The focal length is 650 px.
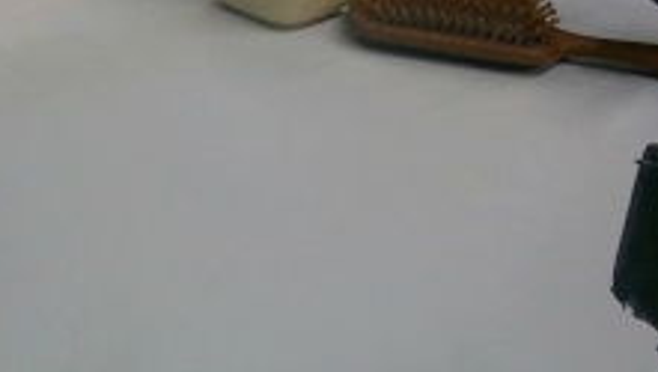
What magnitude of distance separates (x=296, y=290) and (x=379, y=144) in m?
0.109

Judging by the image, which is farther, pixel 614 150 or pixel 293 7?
pixel 293 7

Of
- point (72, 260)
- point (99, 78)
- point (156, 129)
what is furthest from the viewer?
point (99, 78)

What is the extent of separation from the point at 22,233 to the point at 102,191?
0.036 metres

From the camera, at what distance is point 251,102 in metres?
0.322

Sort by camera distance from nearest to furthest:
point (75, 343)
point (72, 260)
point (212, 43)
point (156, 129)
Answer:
point (75, 343) < point (72, 260) < point (156, 129) < point (212, 43)

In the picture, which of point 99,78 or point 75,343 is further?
point 99,78

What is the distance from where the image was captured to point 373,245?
245 mm

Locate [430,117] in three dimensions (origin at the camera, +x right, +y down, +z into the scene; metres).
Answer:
(0.050, -0.035, 0.337)

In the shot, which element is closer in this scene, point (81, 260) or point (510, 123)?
point (81, 260)

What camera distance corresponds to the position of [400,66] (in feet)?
1.260

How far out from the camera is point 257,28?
0.405 meters

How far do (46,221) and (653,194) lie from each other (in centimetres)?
19.8

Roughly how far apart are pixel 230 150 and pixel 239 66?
0.287 feet

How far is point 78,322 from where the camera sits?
191mm

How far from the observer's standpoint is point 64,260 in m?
0.211

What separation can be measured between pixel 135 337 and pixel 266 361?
40mm

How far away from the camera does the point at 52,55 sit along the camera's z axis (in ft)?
1.097

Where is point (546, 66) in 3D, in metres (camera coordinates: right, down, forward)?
(0.131, -0.074, 0.412)

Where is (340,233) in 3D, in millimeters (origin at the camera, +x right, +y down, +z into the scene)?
(4, 18, 248)

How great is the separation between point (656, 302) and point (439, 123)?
24.5 cm

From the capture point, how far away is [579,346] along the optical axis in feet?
0.725

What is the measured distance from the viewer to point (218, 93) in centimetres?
32.5
